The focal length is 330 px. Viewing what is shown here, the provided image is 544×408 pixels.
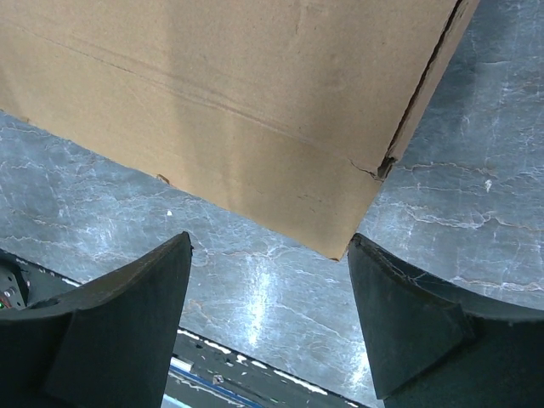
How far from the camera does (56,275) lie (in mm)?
355

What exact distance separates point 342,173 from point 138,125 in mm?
101

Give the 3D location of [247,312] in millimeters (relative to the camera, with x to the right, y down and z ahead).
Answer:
(-20, 87, 269)

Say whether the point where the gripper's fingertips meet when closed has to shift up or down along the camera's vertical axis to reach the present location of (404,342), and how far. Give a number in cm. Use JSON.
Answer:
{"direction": "down", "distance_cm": 2.0}

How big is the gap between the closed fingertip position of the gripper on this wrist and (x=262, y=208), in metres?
0.017

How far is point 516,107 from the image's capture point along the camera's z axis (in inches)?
5.82

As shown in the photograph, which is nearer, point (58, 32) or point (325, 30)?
point (325, 30)

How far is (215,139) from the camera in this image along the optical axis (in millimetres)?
145

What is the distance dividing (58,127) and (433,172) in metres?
0.209

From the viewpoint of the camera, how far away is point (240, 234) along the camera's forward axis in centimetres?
23.7

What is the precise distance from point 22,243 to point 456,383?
419mm

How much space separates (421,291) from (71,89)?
182 mm

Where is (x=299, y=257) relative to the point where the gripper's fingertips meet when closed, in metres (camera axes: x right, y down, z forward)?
(0.021, 0.019, 0.078)

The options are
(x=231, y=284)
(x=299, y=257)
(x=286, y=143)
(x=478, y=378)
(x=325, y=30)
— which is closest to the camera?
(x=478, y=378)

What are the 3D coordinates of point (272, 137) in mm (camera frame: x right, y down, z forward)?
(0, -27, 133)

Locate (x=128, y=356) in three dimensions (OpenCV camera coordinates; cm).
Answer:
(-3.7, 3.9, 8.5)

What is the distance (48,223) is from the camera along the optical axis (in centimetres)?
31.8

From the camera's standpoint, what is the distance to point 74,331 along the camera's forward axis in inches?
2.44

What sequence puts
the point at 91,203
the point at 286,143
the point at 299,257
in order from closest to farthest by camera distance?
the point at 286,143
the point at 299,257
the point at 91,203

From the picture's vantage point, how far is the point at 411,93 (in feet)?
0.344

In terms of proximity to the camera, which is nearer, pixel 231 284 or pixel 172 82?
pixel 172 82

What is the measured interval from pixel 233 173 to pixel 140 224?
6.01 inches

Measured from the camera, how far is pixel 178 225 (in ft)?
0.841

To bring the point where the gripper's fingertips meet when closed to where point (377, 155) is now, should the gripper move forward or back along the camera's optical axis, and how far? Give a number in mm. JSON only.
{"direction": "back", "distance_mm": 30}

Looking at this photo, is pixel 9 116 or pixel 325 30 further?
pixel 9 116

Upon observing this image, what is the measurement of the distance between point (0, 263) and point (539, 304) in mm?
499

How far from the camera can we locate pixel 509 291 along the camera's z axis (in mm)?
184
